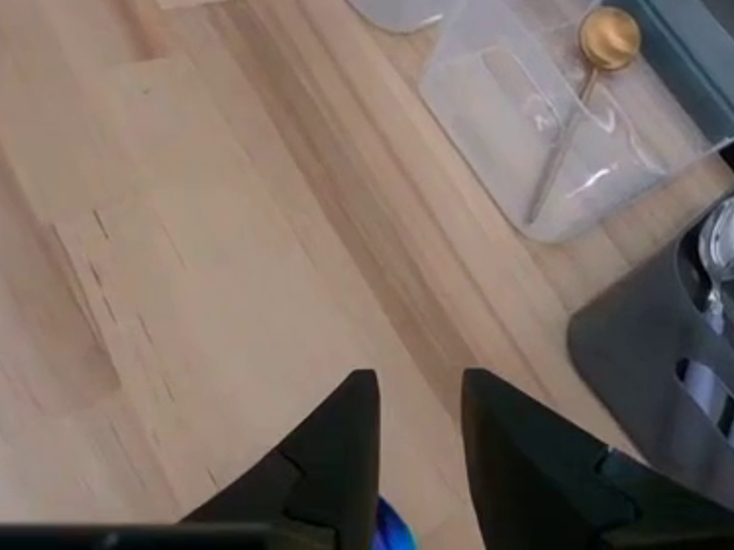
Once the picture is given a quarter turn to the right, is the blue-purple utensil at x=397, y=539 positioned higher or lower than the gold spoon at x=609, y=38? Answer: Higher.
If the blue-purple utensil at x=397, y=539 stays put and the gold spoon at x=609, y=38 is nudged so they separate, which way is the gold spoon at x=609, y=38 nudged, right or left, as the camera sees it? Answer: Right.
